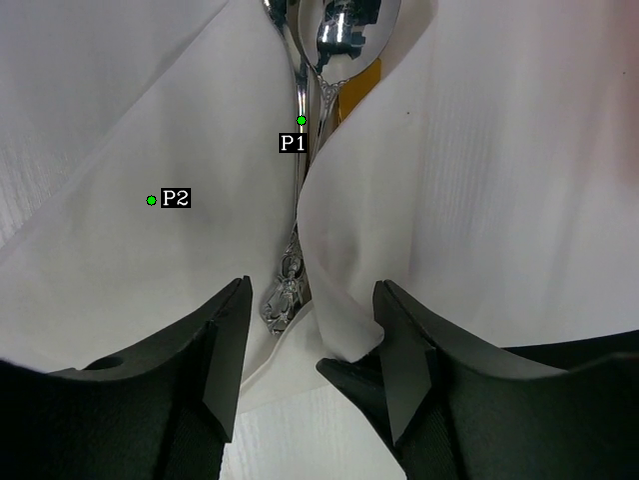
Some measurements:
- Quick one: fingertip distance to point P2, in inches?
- roughly 2.7 inches
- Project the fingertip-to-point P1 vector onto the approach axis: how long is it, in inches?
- Estimated 2.2 inches.
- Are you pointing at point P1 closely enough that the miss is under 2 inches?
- Yes
